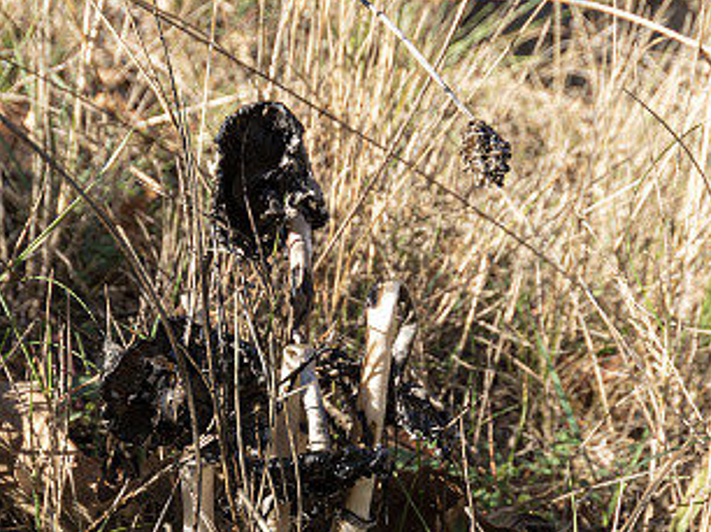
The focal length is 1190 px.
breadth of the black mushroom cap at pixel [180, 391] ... 4.4 cm
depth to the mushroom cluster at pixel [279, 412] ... 33.8 cm
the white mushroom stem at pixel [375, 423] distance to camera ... 34.1 cm
